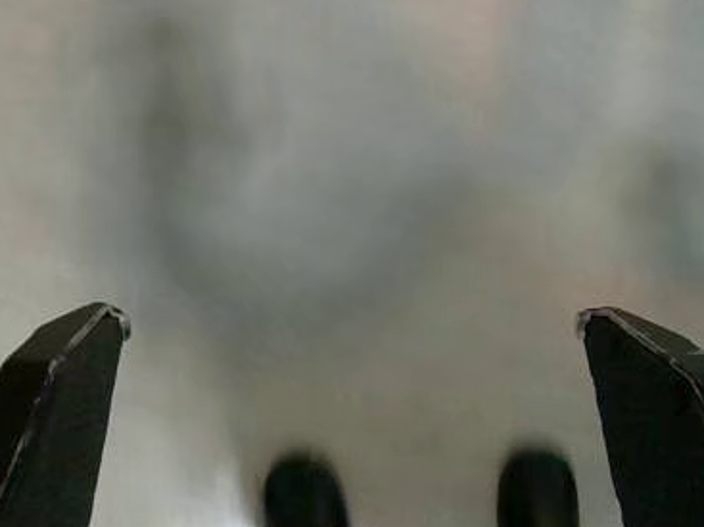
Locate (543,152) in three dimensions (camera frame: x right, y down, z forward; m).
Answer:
(0.179, -0.105, 0.745)

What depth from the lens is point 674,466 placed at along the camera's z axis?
89 mm

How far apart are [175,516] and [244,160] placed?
30.1cm

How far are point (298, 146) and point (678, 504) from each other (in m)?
0.636

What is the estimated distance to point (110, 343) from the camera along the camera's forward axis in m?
0.106

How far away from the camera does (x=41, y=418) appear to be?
0.080 meters

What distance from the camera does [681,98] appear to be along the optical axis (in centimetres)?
76.9

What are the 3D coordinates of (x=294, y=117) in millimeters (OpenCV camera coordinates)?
(-53, -133, 709)

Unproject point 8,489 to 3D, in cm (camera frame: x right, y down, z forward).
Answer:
(-3.2, 2.1, 7.2)

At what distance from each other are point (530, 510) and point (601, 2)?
49.2 centimetres

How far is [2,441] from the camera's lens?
0.076m

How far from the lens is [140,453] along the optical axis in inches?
23.18

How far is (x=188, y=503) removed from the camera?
0.582 m

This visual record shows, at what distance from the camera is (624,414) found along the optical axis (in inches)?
4.03

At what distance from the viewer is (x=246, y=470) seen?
0.592m

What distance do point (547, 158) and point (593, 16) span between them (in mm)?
153
